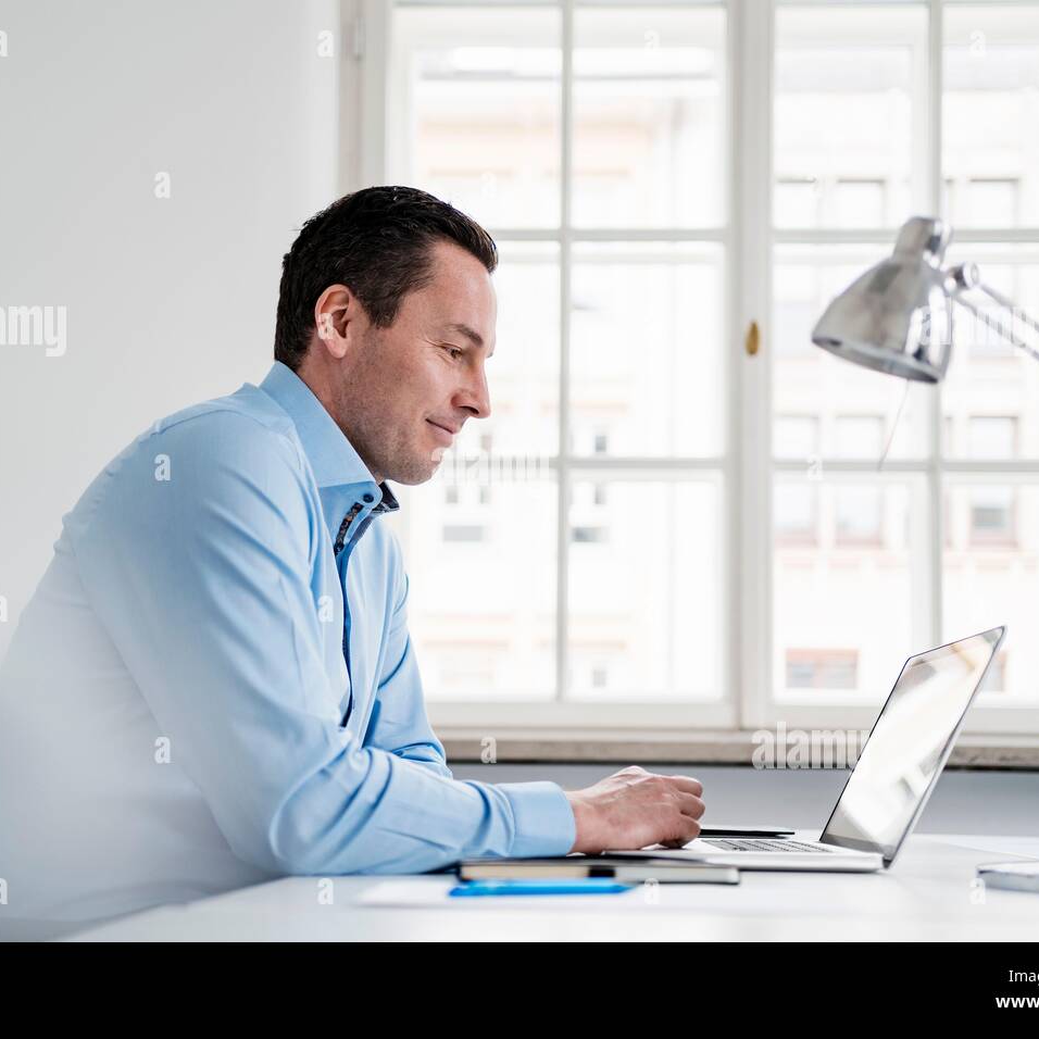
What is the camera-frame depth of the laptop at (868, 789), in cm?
130.7
